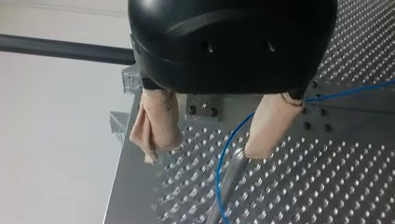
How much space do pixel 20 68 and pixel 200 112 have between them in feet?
3.442

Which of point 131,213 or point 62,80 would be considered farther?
point 62,80

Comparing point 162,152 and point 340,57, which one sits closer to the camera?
point 162,152

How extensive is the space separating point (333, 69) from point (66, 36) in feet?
4.724

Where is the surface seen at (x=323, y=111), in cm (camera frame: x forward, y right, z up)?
(43.5, 18.7, 1.4)

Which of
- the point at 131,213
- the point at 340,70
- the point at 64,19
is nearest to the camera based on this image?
the point at 131,213

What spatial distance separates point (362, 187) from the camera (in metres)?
0.364

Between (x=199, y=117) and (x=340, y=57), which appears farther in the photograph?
(x=340, y=57)

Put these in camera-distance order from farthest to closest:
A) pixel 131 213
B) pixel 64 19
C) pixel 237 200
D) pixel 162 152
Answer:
pixel 64 19 > pixel 162 152 > pixel 237 200 > pixel 131 213

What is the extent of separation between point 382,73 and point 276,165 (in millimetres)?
314

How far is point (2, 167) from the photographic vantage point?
84.2 centimetres

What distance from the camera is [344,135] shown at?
0.415m

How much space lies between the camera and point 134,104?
404 millimetres

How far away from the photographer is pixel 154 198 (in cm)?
32.2

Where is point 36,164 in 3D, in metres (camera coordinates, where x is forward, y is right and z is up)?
(0.865, -0.502, -0.134)

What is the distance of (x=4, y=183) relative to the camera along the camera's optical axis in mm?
814

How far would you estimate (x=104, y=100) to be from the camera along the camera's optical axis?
105.5 centimetres

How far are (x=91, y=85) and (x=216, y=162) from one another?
87.7cm

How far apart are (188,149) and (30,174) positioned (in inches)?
27.30

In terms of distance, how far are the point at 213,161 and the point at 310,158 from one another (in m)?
0.132

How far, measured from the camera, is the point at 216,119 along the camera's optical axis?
15.77 inches

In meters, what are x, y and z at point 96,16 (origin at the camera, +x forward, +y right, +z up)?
(1.658, -0.609, 0.609)

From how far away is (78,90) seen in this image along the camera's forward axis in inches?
42.14
